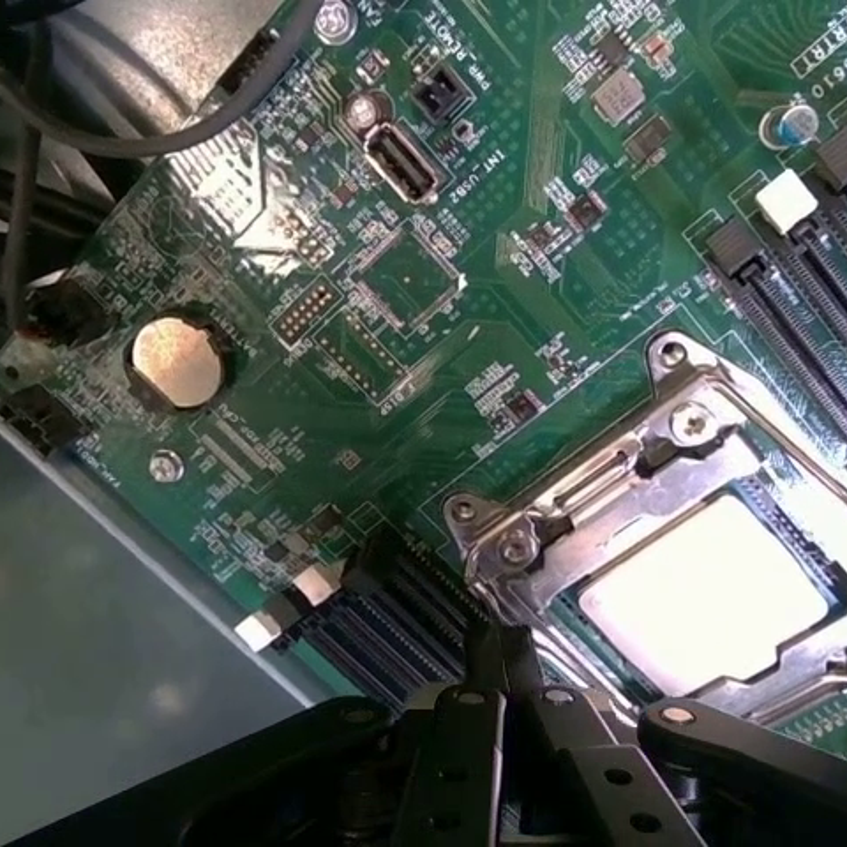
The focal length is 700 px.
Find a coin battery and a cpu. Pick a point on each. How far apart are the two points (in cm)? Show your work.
Coin battery: at (177, 359), depth: about 14.8 cm
Cpu: at (703, 592), depth: about 15.1 cm
Gap across the image: about 12.4 cm
Depth gap = 15.1 - 14.8 = 0.3 cm
Distance = sqrt(gap across the image^2 + depth gap^2) = sqrt(12.4^2 + 0.3^2) = 12.4 cm
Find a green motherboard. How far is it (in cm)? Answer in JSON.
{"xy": [413, 284], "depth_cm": 14.1}
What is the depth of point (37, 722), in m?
0.190
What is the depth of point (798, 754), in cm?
8.8
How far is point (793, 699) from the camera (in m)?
0.162
